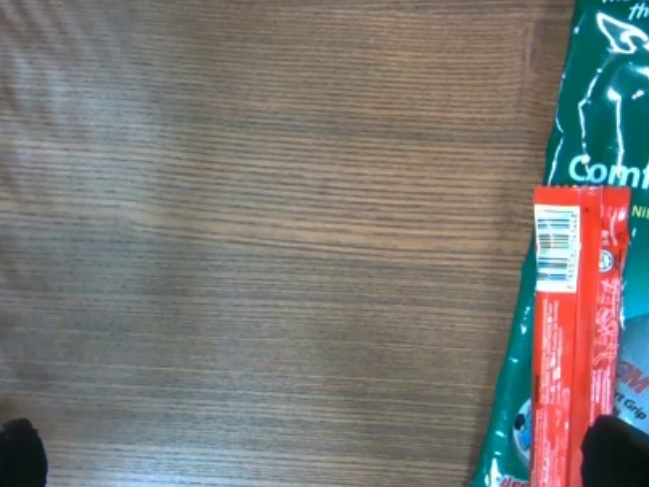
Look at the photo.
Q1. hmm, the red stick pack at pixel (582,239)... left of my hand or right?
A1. right

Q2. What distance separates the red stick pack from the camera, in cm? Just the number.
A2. 19.0

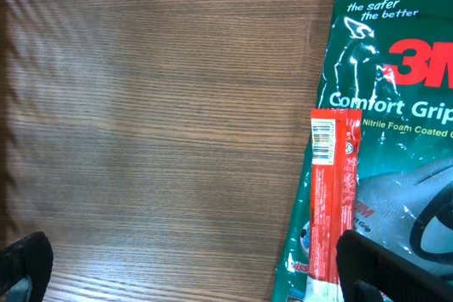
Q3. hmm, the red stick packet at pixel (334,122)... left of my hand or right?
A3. right

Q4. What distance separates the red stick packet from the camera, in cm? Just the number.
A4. 19.1

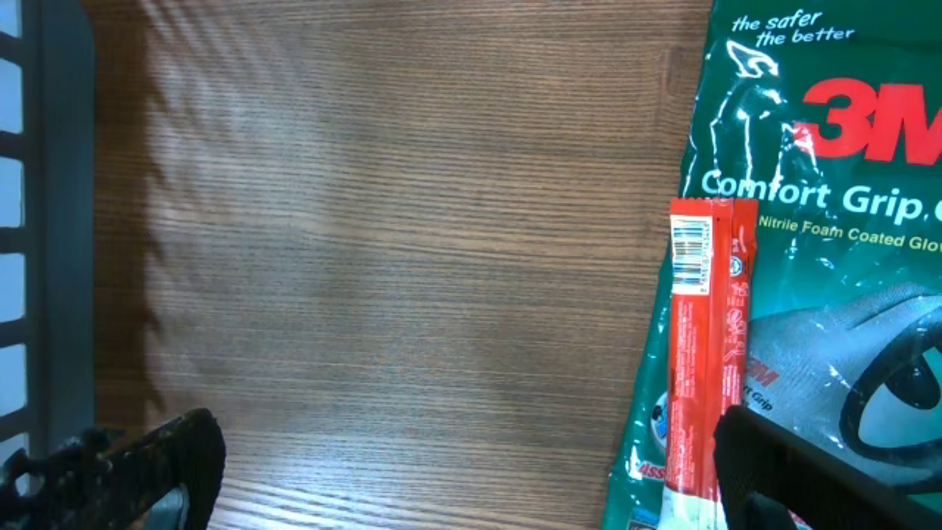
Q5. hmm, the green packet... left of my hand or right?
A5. right

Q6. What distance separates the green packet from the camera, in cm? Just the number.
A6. 18.1

